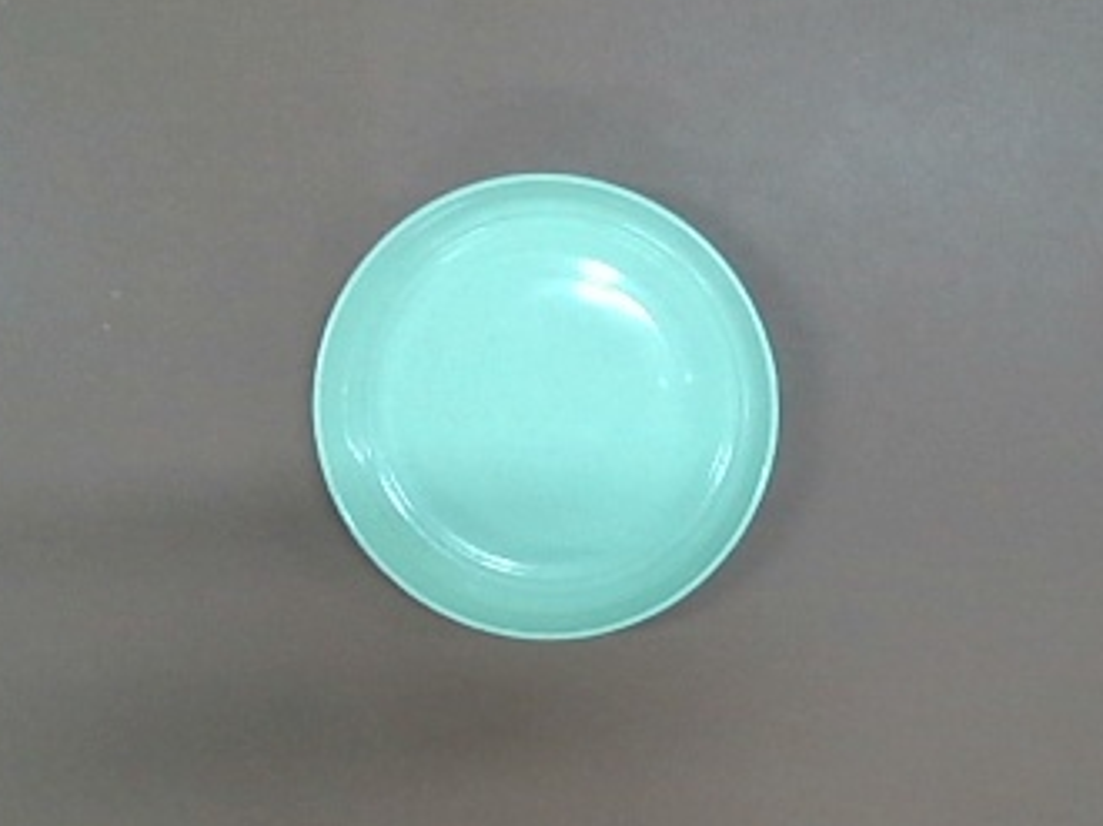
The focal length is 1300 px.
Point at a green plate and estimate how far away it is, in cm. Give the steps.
Position in the image: (546, 402)
Endpoints: (312, 407), (777, 407)
Size in the image = 777 - 312 = 465 px
Real size ~ 19.8 cm
Depth = focal length * real size / size in the image = 1300 * 19.8 / 465 = 55.4 cm
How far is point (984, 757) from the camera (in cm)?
59.9
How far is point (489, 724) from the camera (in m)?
0.601
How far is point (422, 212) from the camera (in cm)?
53.3
